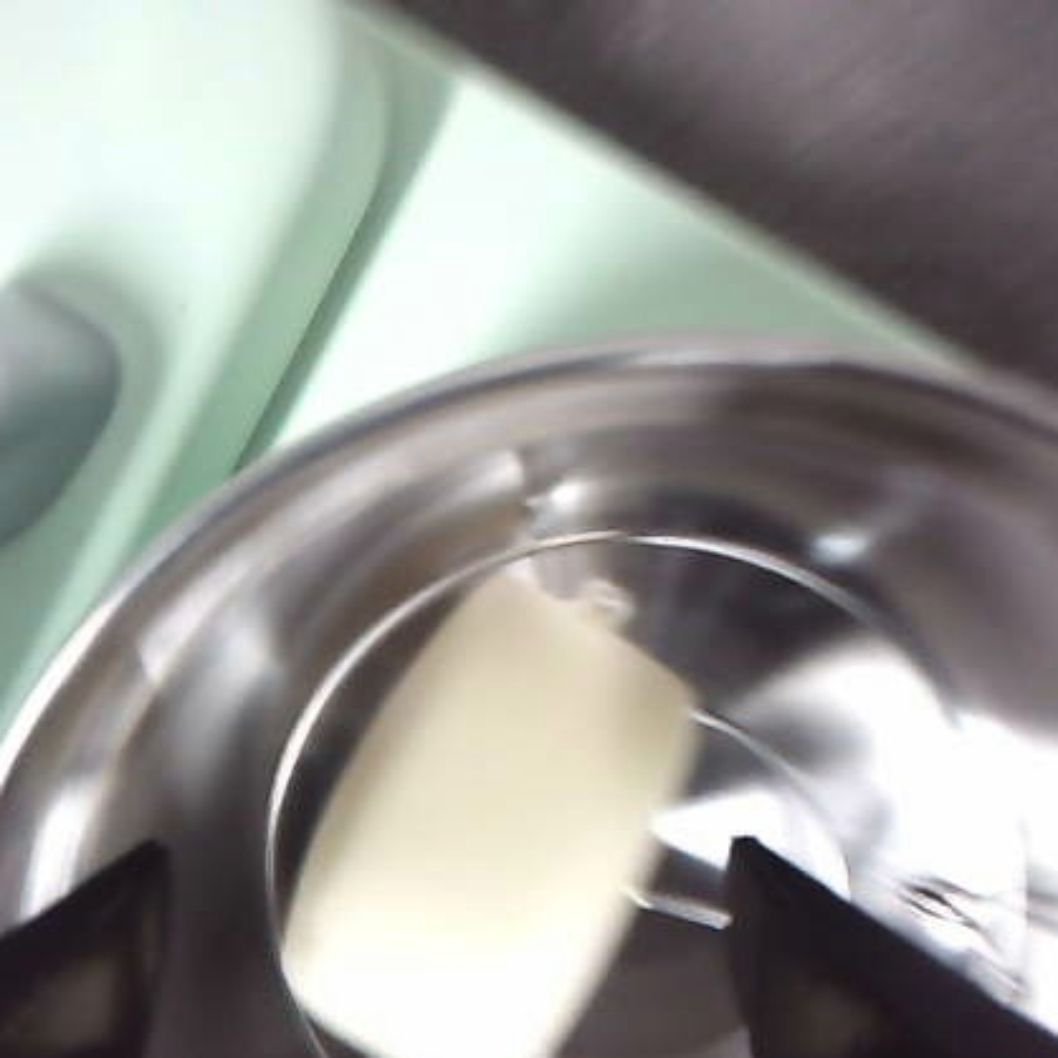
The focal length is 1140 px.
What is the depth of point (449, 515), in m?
0.138
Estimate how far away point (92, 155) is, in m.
0.160
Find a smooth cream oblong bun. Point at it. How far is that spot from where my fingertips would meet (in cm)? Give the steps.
Where the fingertips would meet: at (454, 877), depth ≈ 12.3 cm
Smooth cream oblong bun: at (489, 839), depth ≈ 13.0 cm
Forward = object depth - fingertip depth = 13.0 - 12.3 = 0.7 cm
Right of the fingertips ≈ 0.4 cm
Down from the fingertips ≈ -0.3 cm
Straight-line distance = sqrt(forward^2 + right^2 + down^2) = sqrt(0.7^2 + 0.4^2 + (-0.3)^2) = 0.9 cm
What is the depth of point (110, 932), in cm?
10.2
